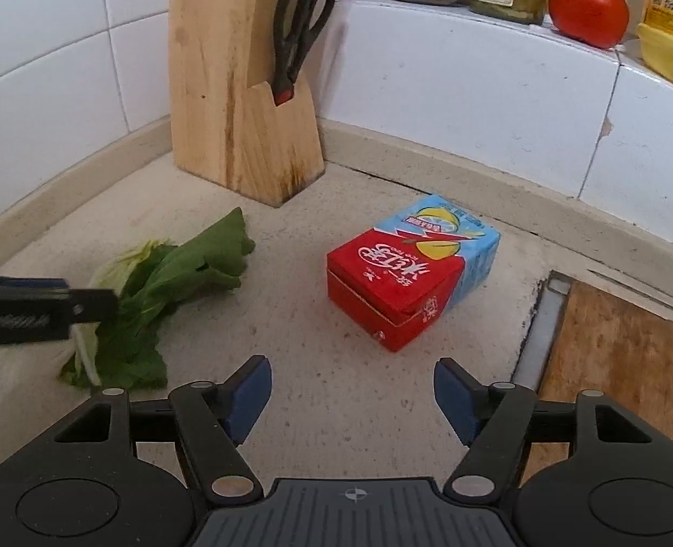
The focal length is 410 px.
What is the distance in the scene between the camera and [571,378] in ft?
0.651

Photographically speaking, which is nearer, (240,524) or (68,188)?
(240,524)

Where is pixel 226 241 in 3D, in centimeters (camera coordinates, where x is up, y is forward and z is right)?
(2.4, 29.6, -8.2)

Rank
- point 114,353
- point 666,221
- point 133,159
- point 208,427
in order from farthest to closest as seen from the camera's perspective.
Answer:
point 133,159, point 666,221, point 114,353, point 208,427

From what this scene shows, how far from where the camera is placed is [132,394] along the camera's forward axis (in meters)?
0.222

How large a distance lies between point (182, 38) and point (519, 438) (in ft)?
1.208

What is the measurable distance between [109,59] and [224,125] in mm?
175

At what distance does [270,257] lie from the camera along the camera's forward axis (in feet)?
1.024

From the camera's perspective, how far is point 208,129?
0.350m

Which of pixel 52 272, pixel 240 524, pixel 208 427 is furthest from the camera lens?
pixel 52 272

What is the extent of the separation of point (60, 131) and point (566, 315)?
0.478 m

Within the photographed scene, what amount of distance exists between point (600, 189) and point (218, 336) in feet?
1.040

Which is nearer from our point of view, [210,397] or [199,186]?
[210,397]

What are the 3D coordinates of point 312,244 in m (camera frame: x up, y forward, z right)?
(0.023, 0.322, -0.019)

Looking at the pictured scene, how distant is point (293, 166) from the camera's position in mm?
359

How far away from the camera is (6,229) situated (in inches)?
12.05

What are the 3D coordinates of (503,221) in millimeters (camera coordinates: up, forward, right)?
(47, 341, 149)

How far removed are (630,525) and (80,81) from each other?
48.1cm

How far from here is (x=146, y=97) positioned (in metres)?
0.407

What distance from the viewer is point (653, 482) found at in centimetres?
4.5

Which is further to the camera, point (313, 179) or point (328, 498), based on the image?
point (313, 179)

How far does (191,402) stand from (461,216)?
23.7cm

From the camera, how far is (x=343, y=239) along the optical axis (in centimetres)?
32.6
